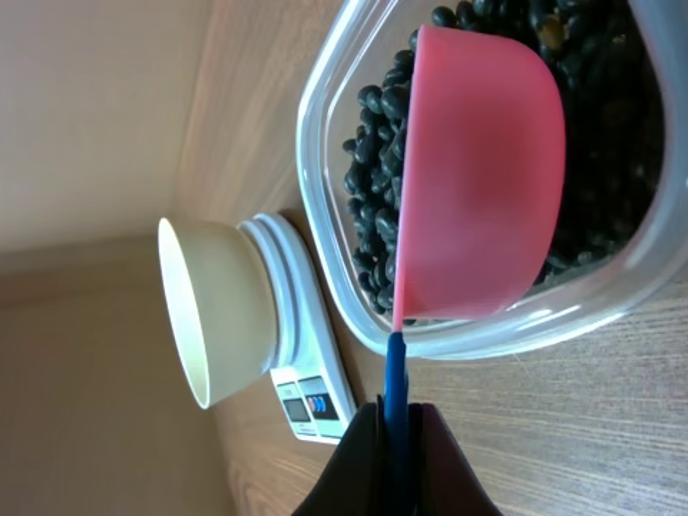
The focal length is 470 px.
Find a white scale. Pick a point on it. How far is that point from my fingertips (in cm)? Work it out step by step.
Where the fingertips would meet: pixel (399, 428), depth ~ 9.5 cm
White scale: pixel (311, 381), depth ~ 39.5 cm
Forward = object depth - fingertip depth = 39.5 - 9.5 = 30.0 cm
Right of the fingertips ~ -7.6 cm
Down from the fingertips ~ 7.1 cm
Distance = sqrt(forward**2 + right**2 + down**2) = sqrt(30.0**2 + (-7.6)**2 + 7.1**2) = 31.8 cm
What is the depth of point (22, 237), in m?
0.905
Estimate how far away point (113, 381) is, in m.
1.004
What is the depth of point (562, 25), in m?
0.121
